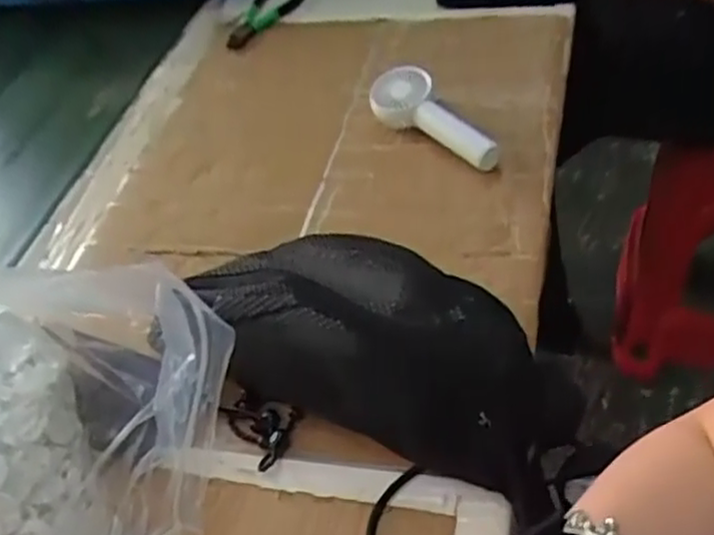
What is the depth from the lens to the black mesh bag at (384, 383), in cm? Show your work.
Edge pixels: (186, 280), (541, 466)
Real size across the line of sight ≈ 26.0 cm
Size in pixels = √((541 − 186)² + (466 − 280)²) = 401 px
Focal length ≈ 720 px
Depth = focal length × real size ÷ size in pixels = 720 × 26.0 ÷ 401 = 46.7 cm
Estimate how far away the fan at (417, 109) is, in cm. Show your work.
Edge pixels: (370, 88), (498, 150)
Real size across the line of sight ≈ 12.6 cm
Size in pixels = √((498 − 370)² + (150 − 88)²) = 142 px
Depth = focal length × real size ÷ size in pixels = 720 × 12.6 ÷ 142 = 63.9 cm
